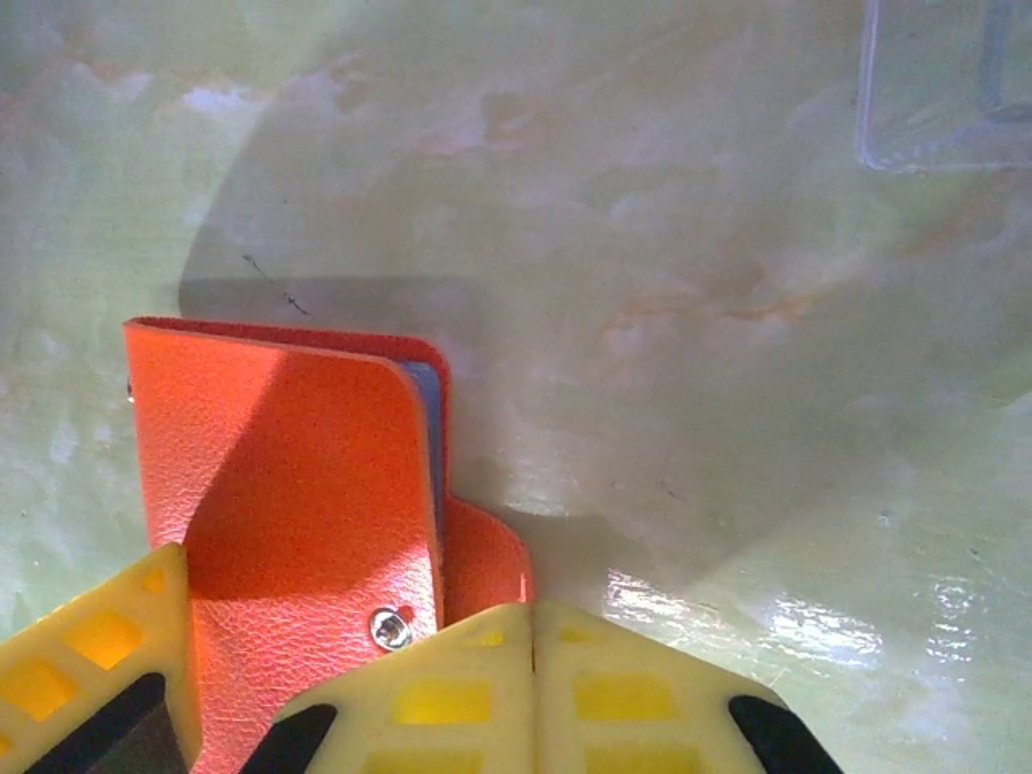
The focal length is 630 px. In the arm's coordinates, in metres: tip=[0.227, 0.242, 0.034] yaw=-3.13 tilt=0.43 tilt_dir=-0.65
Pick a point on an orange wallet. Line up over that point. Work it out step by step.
Orange wallet: at (287, 468)
Where the gripper would land: (576, 564)
Offset right in the image ~ -0.049 m
Offset up in the image ~ 0.020 m
Image right, in the arm's axes = (cos(yaw), sin(yaw)) = (cos(-3.13), sin(-3.13)) = (-1.000, -0.012)
Image up, in the arm's axes = (-sin(yaw), cos(yaw)) = (0.012, -1.000)
Move = offset right * image right + offset up * image up = -0.049 * (-1.000, -0.012) + 0.020 * (0.012, -1.000) = (0.049, -0.019) m
Target = tip + move = (0.227, 0.242) + (0.049, -0.019) = (0.276, 0.223) m
Distance to move = sqrt(0.049**2 + (-0.019)**2) = 0.053 m
Lined up before the move (within 0.02 m)? 0.053 >= 0.02, so no
